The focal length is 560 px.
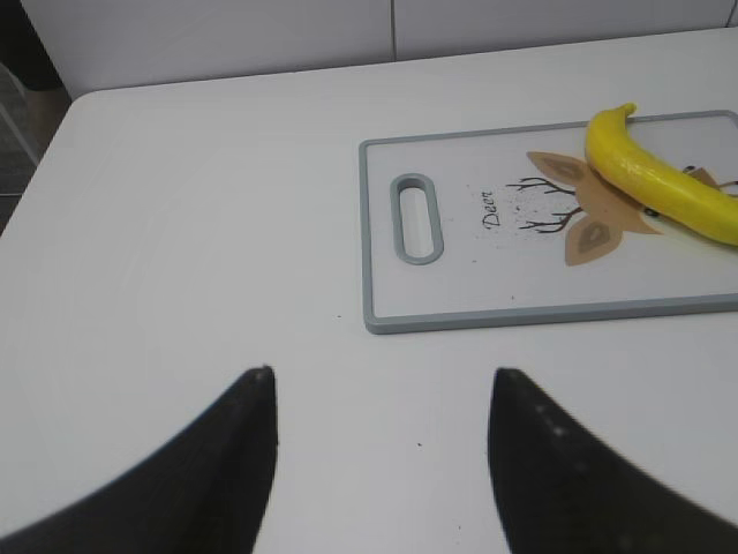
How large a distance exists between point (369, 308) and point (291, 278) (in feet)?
0.24

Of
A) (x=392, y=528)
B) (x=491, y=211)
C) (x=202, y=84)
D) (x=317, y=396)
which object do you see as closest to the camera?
(x=392, y=528)

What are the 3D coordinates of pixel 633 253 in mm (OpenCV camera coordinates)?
(204, -5, 445)

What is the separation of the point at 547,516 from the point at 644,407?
0.32 metres

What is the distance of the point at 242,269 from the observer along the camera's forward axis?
1.539 ft

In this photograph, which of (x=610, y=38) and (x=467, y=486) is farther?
(x=610, y=38)

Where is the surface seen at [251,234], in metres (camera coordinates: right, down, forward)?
(-0.106, -0.022, 0.496)

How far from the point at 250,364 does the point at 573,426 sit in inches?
13.40

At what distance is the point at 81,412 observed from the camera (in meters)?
0.39

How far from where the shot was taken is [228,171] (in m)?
0.56

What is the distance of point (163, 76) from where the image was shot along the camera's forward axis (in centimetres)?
67.8

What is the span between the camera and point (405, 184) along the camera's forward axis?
20.45 inches

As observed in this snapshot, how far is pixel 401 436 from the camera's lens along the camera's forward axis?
363mm

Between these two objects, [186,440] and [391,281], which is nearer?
[186,440]

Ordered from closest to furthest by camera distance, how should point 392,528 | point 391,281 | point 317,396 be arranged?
1. point 392,528
2. point 317,396
3. point 391,281

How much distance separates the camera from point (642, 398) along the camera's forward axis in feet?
1.21

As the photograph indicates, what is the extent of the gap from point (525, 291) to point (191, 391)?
9.93 inches

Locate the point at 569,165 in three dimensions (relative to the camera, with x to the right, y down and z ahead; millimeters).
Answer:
(179, -86, 519)

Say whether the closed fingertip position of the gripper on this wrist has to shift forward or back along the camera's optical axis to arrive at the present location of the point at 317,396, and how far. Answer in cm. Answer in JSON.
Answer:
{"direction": "forward", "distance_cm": 26.6}

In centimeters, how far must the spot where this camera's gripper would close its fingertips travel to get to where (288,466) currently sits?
26.0

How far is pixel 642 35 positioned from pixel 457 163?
0.34 m

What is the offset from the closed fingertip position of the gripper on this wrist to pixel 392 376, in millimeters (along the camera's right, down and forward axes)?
(12, 48, 272)

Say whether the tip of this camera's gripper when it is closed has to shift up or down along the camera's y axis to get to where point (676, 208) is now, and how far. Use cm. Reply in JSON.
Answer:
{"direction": "up", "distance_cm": 7.2}

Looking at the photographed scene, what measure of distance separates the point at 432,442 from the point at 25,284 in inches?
14.17

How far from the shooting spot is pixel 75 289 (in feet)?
1.54

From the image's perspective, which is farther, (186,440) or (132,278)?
(132,278)

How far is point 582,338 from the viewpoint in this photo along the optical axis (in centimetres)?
40.2
